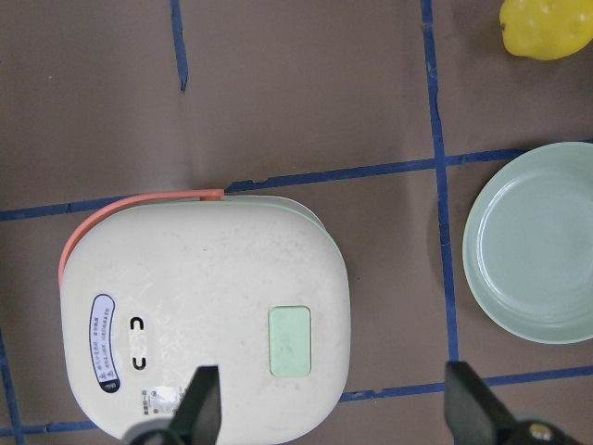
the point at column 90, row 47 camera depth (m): 0.42
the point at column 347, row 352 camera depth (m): 0.28
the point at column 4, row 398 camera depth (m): 0.46
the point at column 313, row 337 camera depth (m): 0.26
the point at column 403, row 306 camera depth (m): 0.45
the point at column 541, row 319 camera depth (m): 0.44
